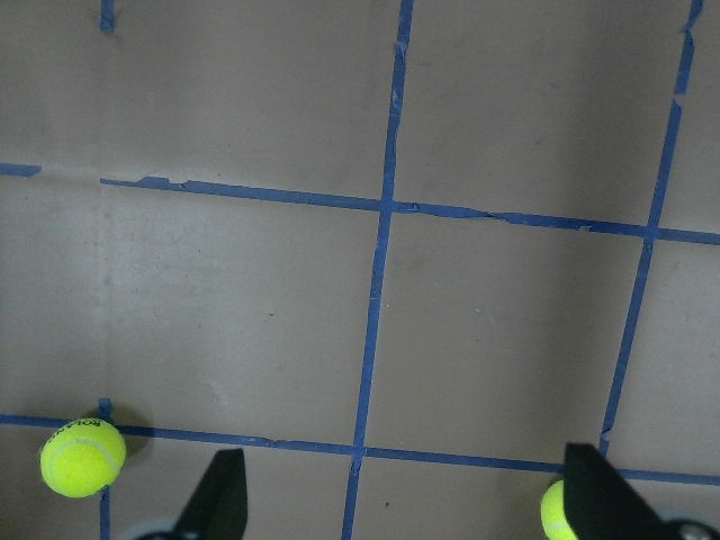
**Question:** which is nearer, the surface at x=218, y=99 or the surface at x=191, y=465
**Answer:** The surface at x=218, y=99 sits closer.

